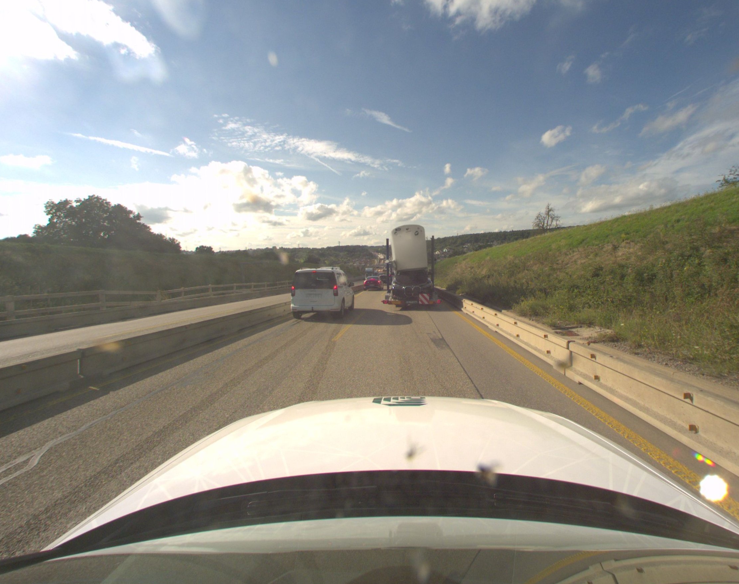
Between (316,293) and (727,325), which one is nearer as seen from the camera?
(727,325)

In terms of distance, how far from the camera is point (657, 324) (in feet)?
18.9

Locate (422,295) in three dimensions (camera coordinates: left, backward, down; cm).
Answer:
(-229, -1366, 12)

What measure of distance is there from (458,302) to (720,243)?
401 inches

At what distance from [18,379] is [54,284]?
5555 centimetres

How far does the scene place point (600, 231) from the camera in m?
24.2

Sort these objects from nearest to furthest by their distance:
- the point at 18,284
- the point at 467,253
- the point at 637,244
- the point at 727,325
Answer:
1. the point at 727,325
2. the point at 637,244
3. the point at 18,284
4. the point at 467,253

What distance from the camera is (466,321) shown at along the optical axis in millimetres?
10246

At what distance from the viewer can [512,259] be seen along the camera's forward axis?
3489cm

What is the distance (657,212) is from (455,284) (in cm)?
1496

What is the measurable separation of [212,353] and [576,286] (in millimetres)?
12887

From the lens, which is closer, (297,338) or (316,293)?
(297,338)

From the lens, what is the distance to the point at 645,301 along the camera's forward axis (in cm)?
756

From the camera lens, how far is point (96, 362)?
5385mm

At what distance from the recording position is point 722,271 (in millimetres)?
7795

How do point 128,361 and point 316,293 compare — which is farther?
point 316,293

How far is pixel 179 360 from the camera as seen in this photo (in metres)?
6.44

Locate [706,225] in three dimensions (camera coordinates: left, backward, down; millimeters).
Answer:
(-13855, -12078, -2673)

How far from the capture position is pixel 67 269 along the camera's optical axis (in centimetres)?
5024

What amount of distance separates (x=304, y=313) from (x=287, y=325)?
1276 millimetres

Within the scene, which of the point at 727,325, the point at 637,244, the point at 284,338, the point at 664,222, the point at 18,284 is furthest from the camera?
the point at 18,284

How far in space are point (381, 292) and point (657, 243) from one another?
62.1 feet

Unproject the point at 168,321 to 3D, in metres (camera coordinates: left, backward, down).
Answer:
(7.14, -12.27, 1.02)
